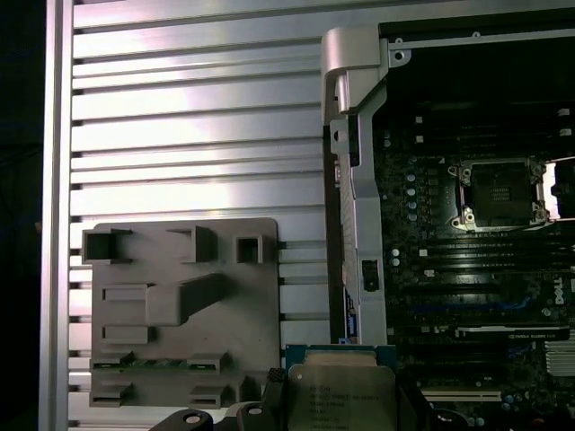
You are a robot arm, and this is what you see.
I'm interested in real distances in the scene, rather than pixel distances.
**I'm wondering how far the spot at pixel (348, 111) is from the spot at pixel (333, 281).**
19.1 cm.

**Where in the image can you see the cpu?**
(340, 397)

